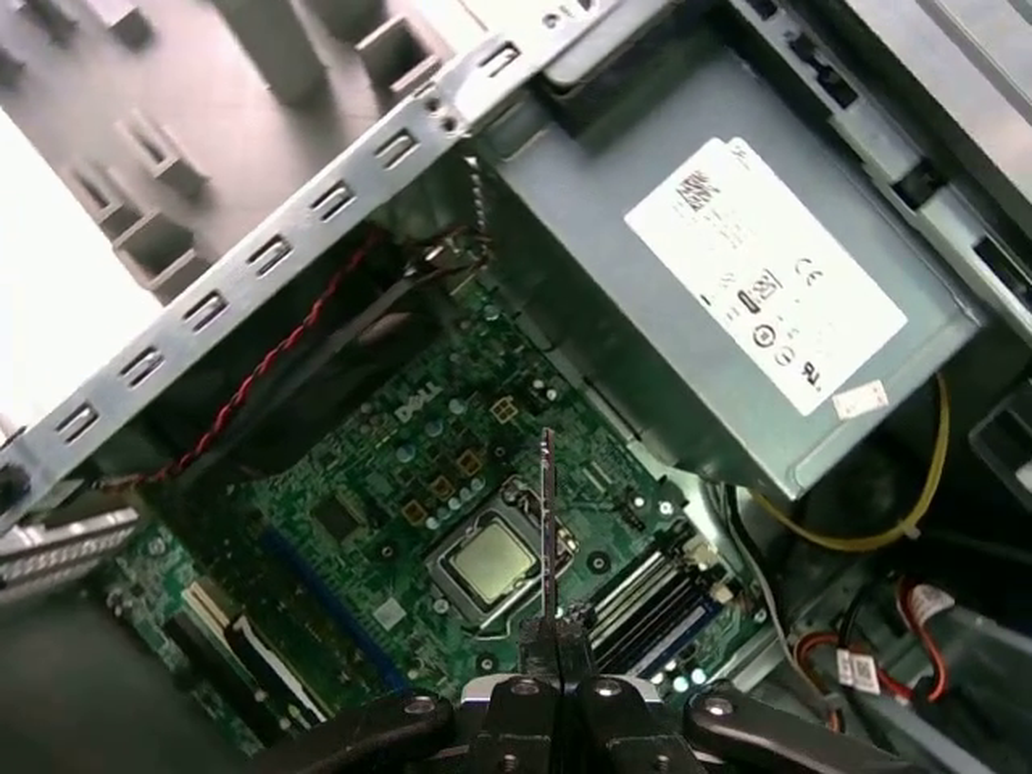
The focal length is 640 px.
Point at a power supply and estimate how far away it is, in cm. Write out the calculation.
Pixel: (724, 273)
Edges: (591, 129), (867, 432)
Span in the image = sqrt((867 - 591)^2 + (432 - 129)^2) = 410 px
Physical span ≈ 11.9 cm
Depth = focal length * physical span / span in the image = 640 * 11.9 / 410 = 18.6 cm
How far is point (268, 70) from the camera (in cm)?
31.8
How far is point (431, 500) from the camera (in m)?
0.321
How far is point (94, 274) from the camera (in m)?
0.337
